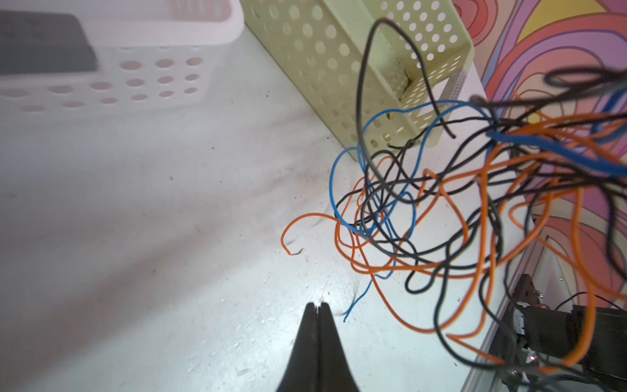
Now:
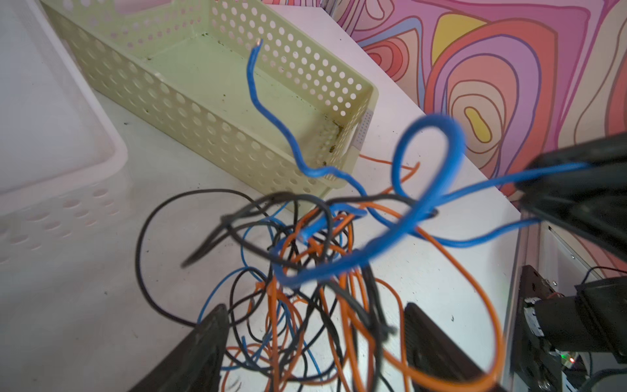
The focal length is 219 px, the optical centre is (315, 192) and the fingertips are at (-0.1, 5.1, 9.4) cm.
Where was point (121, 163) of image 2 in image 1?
[237, 32]
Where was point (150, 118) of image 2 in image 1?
out of view
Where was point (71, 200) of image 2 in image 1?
[165, 59]
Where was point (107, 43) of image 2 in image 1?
out of view
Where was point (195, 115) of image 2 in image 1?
[296, 4]
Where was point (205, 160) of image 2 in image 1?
[278, 68]
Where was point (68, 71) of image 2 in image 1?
out of view
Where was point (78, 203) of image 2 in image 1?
[170, 65]
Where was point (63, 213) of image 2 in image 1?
[153, 72]
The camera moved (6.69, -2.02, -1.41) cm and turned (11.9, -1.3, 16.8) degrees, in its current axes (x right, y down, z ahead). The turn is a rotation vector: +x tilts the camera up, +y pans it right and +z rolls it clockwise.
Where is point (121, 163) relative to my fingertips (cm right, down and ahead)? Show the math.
Same point in image 1: (237, 32)
Lens distortion: small
Without the rotation = (237, 32) rotated by (-11.9, 1.3, -16.8) degrees = (218, 118)
Shift in x = 218 - 121 = 97 px
Pixels from centre = 218 - 315 = -97 px
Depth = (focal length · move right - pixels from centre · move ahead) / shift = (219 · 6.69 - (-97) · (-1.41)) / 97 = (1465.11 - 136.77) / 97 = 1328.34 / 97 = 13.7 cm
Right of the camera = (x - centre x) · depth / focal length = (121 - 315) · 13.7 / 219 = -12.1 cm
Down from the camera = (y - centre y) · depth / focal length = (163 - 192) · 13.7 / 219 = -1.8 cm
Offset = (right, down, depth) - fingertips = (-12.1, -1.8, 13.7) - (-0.1, 5.1, 9.4) = (-12.0, -6.9, 4.3) cm
Between the fingers? no
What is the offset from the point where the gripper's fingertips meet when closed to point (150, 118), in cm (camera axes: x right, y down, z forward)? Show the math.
Same point in image 1: out of view, so can't triangulate
Depth by eye ≈ 23.1 cm
Right of the camera ≈ -17.4 cm
Down from the camera ≈ -7.3 cm
Offset = (right, down, depth) - fingertips = (-17.4, -7.3, 23.1) - (-0.1, 5.1, 9.4) = (-17.3, -12.4, 13.7) cm
Between the fingers? no
